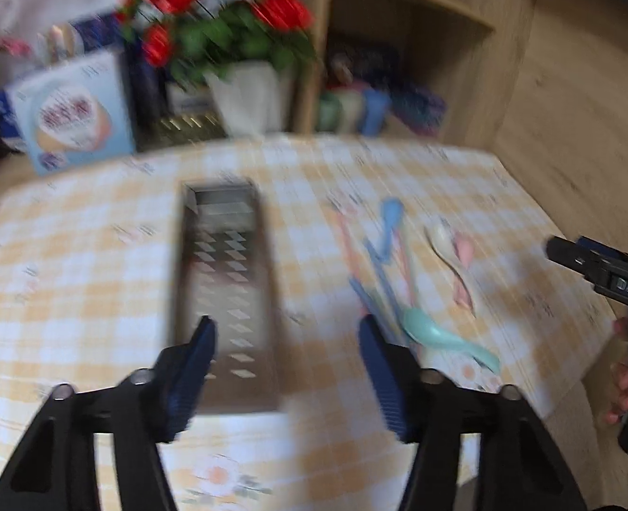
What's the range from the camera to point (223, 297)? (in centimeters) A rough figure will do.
30
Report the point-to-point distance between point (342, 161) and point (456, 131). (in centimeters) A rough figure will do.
39
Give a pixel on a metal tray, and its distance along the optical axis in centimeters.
(224, 289), 31cm
